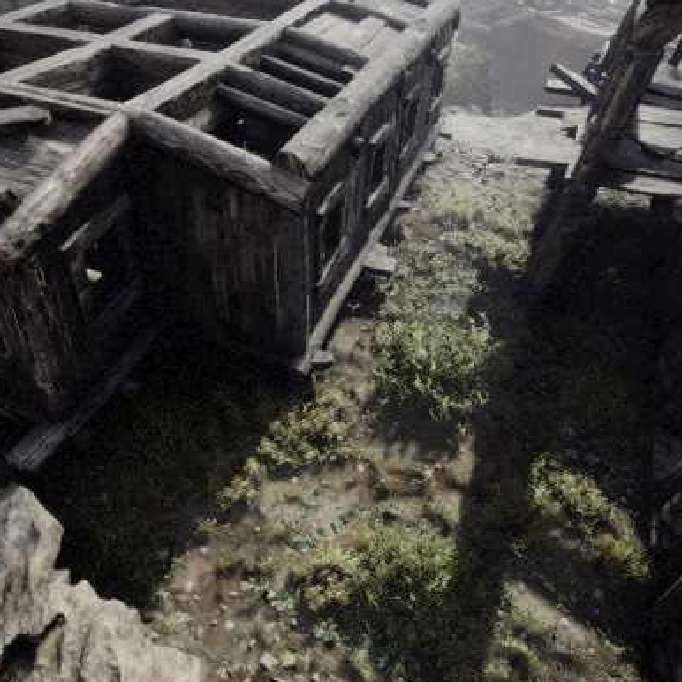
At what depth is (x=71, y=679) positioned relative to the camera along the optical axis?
434 cm

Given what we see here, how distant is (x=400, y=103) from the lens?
33.1 ft

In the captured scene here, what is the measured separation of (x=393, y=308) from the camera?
9970 millimetres

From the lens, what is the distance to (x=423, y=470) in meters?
7.72

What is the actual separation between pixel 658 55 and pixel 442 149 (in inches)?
312

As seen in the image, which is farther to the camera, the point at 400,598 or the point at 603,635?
the point at 603,635

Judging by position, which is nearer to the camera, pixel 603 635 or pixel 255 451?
pixel 603 635

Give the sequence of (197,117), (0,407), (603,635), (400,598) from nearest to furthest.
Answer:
(400,598) → (603,635) → (0,407) → (197,117)

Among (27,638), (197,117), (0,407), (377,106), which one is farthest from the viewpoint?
(377,106)

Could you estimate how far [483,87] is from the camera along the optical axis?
2547 centimetres

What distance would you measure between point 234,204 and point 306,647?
506 cm

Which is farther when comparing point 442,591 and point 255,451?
point 255,451

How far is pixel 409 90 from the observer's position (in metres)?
10.6

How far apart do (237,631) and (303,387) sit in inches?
133

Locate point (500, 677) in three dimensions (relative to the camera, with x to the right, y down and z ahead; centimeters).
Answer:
(153, 334, 604)

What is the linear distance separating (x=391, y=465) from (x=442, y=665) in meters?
2.38

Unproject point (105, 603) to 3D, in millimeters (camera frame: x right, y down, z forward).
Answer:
(-2168, 2396, 4976)

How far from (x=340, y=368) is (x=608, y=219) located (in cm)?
733

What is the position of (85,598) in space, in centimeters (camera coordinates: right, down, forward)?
(-240, 240, 506)

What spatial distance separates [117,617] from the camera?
192 inches

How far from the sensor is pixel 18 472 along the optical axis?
6900 millimetres

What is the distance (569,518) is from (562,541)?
361mm

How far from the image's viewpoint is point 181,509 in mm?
6844
